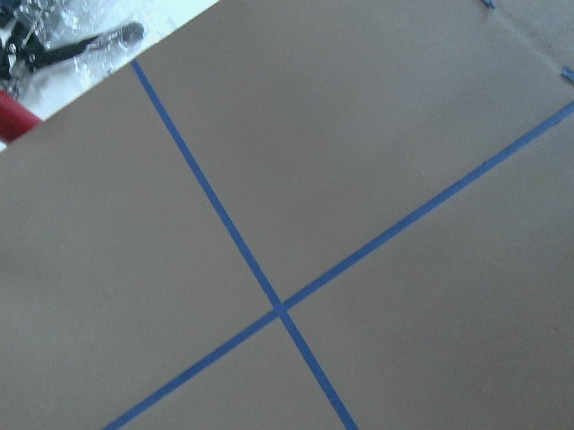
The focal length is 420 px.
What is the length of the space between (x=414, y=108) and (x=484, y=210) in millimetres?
140

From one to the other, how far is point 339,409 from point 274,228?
0.196 metres

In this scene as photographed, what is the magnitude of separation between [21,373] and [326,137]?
44.3 centimetres

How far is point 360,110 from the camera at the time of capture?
49.1 cm

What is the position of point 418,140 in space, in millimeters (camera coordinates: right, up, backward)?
(147, 87, -467)

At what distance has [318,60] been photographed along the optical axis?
521 mm

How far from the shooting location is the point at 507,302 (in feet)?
1.319

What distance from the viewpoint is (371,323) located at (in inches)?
16.51

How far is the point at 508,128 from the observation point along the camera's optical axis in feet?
1.479

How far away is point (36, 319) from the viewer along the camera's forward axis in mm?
490

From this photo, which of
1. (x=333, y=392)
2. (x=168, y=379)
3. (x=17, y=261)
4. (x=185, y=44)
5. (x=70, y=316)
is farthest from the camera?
(x=185, y=44)

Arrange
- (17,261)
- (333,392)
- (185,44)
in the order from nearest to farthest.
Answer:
(333,392) → (17,261) → (185,44)

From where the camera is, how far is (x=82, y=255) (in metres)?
0.503

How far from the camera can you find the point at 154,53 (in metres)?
0.574

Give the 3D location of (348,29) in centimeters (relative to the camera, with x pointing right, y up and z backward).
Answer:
(7.7, 23.8, -52.7)

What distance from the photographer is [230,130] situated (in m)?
0.516

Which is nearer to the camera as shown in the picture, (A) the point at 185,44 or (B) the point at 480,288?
(B) the point at 480,288

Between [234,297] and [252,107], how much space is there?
235mm

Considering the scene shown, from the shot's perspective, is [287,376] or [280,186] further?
[280,186]

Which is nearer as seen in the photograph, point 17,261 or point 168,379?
point 168,379

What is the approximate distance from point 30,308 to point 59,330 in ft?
0.167

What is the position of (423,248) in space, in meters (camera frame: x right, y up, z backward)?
(0.141, -0.032, -0.432)

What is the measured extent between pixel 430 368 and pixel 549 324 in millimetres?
118
